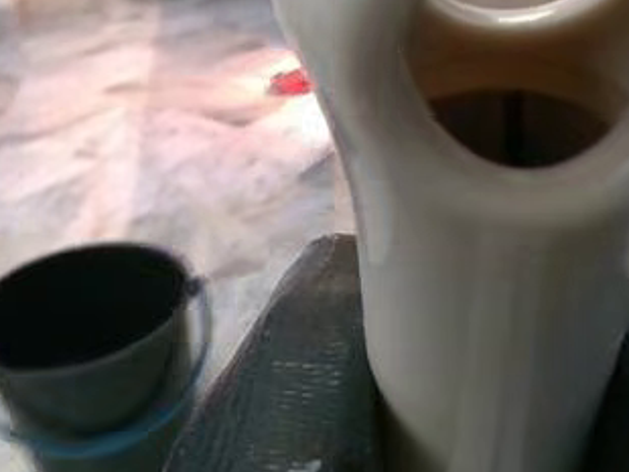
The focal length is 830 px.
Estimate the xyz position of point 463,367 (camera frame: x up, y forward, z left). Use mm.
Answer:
(-10, 61, -11)

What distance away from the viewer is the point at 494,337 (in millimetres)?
58

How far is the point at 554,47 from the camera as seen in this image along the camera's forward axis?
0.200 feet

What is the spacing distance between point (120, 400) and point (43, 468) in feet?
0.519

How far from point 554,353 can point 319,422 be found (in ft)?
0.061

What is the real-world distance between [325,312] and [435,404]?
0.045 ft

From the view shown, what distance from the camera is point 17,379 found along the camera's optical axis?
3.038 feet

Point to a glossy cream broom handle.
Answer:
(532, 132)

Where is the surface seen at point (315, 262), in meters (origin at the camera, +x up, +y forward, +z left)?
(-0.002, 0.081, 0.000)

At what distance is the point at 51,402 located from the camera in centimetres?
94.4

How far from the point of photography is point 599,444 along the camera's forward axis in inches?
2.91

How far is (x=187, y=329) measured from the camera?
1023mm

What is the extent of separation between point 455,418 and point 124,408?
37.43 inches

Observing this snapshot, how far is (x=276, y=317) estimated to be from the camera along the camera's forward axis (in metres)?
0.075

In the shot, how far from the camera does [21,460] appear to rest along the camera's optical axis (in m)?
1.175
